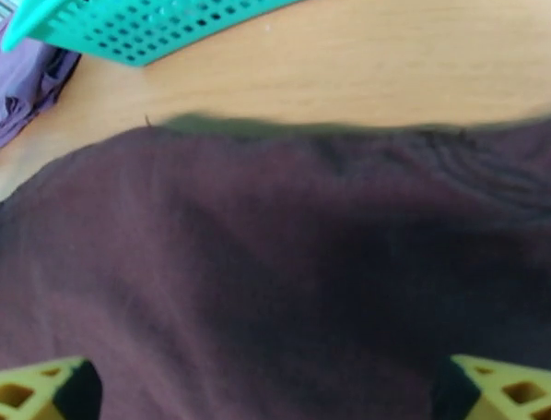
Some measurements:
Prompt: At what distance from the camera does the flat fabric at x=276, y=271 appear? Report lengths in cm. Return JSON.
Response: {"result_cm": 14.6}

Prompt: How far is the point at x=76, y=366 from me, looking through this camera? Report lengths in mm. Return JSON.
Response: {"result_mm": 80}

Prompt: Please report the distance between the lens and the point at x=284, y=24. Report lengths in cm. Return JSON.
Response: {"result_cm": 20.9}

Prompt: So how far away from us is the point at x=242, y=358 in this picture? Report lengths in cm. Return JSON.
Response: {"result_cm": 14.1}

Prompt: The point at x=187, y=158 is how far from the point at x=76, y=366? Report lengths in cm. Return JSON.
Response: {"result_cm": 10.7}

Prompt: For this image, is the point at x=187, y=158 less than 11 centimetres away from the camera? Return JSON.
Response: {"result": false}

